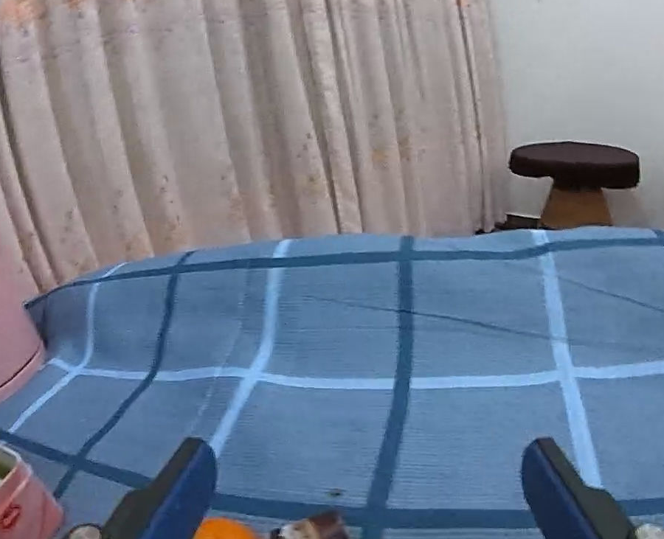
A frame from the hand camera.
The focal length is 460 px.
> How far from the surface at [210, 6] is the surface at [296, 432]?
a. 128.9 cm
b. 234.5 cm
a. 128.9 cm
> What's the camera's distance to the surface at [6, 399]?
a. 35.3 cm
b. 23.0 cm
c. 15.0 cm
d. 9.8 cm
a. 35.3 cm
> Does the surface at [544, 186] lie farther from the camera than the surface at [336, 389]?
a. No
b. Yes
b. Yes
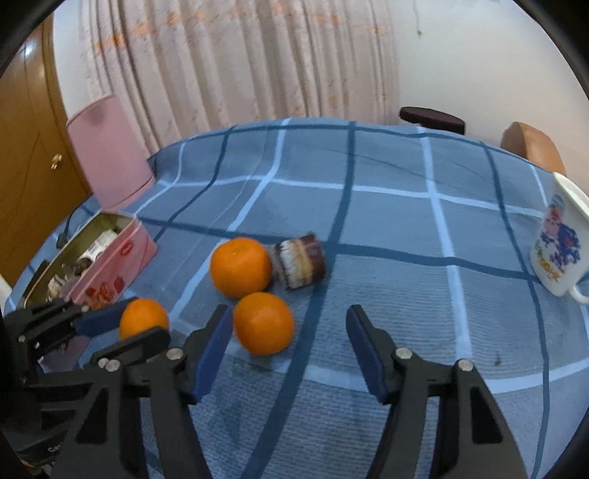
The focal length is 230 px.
> How far from the surface at [436, 308] is the surface at [202, 318]?
a. 8.7 cm
b. 17.1 cm
b. 17.1 cm
> What's the camera's distance to the surface at [244, 194]?
a. 4.3 cm
b. 8.0 cm
c. 14.8 cm
d. 27.4 cm
d. 27.4 cm
> Does the surface at [166, 374] lie farther from the camera than the surface at [267, 256]?
a. Yes
b. No
b. No
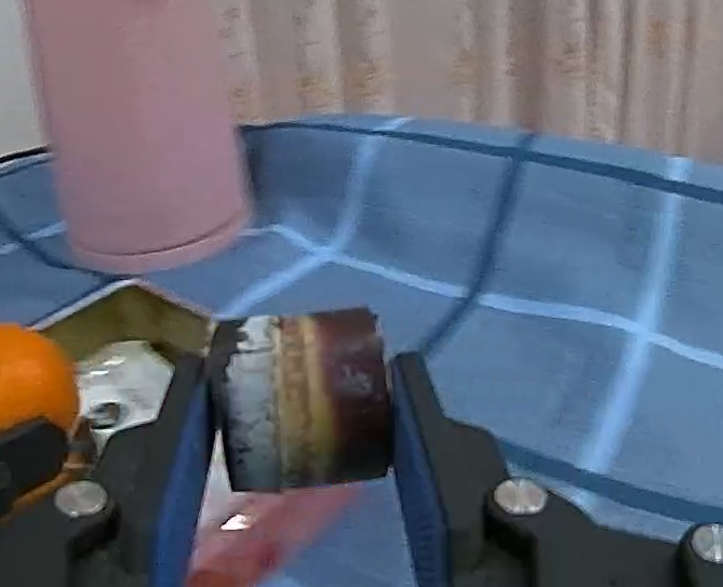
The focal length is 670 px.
> How far from the surface at [284, 583] is the surface at [439, 222]?
a. 14.3 cm
b. 25.6 cm
c. 46.1 cm
d. 82.7 cm
b. 25.6 cm
> What's the camera's distance to the surface at [161, 217]?
a. 40.8 cm
b. 70.9 cm
a. 40.8 cm
> Does the surface at [284, 583] lie farther from the camera than the surface at [469, 397]?
a. No
b. Yes
a. No
